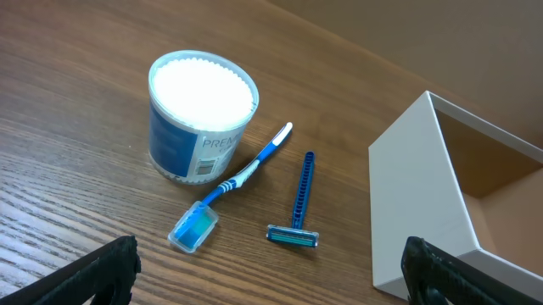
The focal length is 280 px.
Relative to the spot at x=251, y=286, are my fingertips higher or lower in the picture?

higher

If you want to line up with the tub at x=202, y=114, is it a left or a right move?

left

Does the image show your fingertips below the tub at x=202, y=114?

yes

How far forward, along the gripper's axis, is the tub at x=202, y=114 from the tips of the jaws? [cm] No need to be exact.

11 cm

